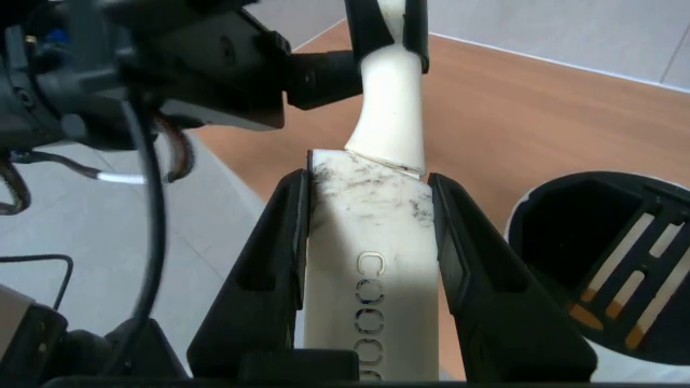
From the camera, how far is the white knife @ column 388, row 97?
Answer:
13.9 centimetres, roughly.
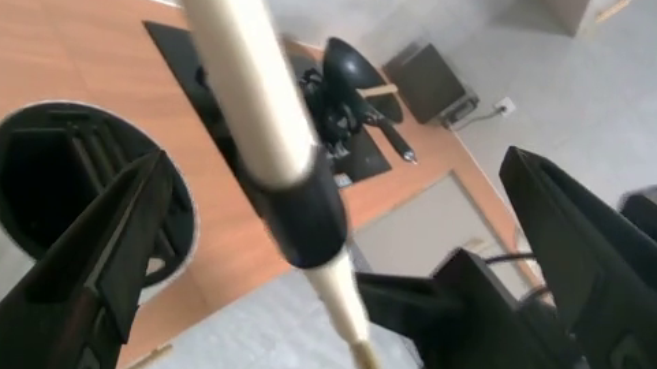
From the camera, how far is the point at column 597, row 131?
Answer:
175.8 centimetres, roughly.
